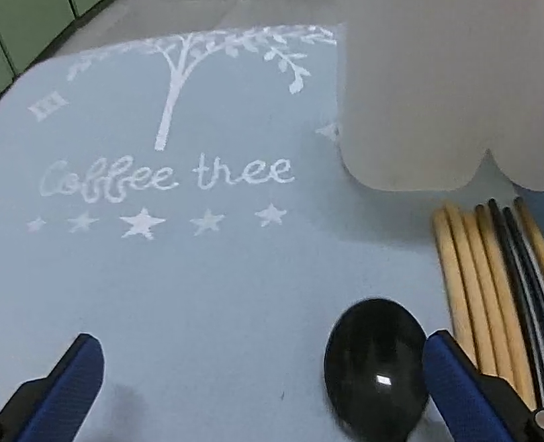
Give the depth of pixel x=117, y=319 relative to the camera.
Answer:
14.4 cm
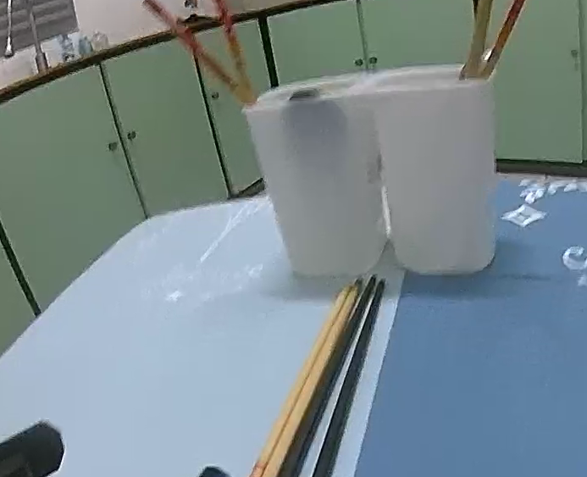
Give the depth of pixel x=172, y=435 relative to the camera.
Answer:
24.6 cm
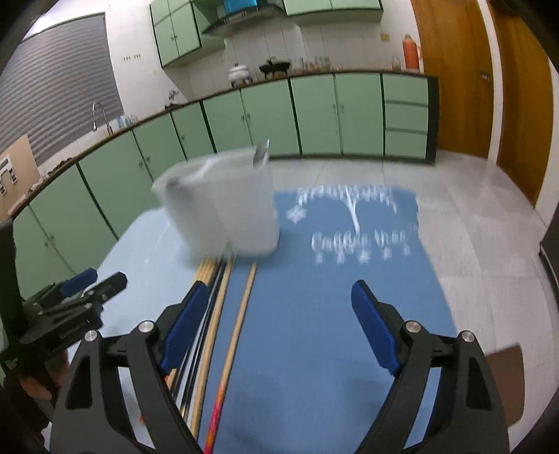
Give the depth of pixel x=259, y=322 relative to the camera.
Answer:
20.6 cm
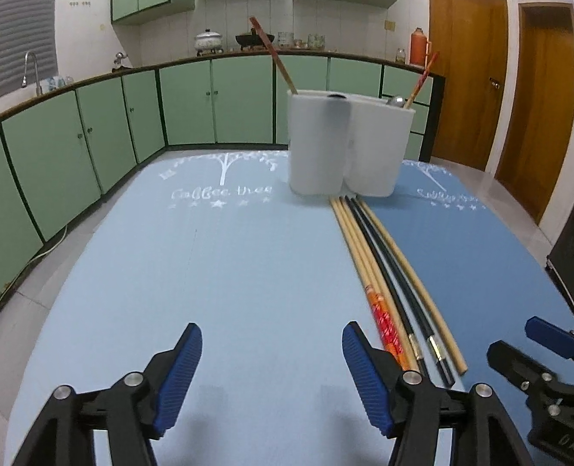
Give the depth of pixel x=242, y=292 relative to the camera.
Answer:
19.6 cm
